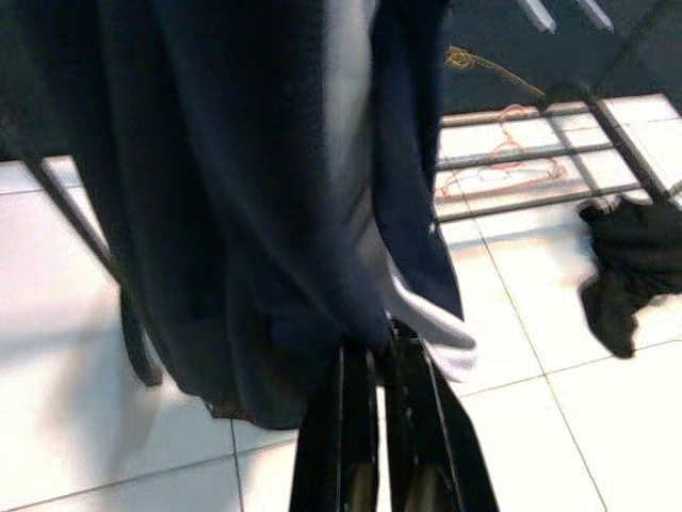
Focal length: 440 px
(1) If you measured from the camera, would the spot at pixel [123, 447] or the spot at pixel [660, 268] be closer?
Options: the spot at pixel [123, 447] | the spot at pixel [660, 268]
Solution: the spot at pixel [123, 447]
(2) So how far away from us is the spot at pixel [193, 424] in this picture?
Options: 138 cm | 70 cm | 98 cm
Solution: 70 cm
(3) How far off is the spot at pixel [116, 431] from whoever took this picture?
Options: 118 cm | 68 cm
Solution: 68 cm
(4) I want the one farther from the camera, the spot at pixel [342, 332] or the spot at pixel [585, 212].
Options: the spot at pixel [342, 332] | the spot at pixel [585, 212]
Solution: the spot at pixel [585, 212]
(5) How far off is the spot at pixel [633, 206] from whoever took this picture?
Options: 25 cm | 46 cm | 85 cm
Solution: 85 cm
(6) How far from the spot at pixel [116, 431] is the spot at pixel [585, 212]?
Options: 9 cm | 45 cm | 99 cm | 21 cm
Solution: 99 cm
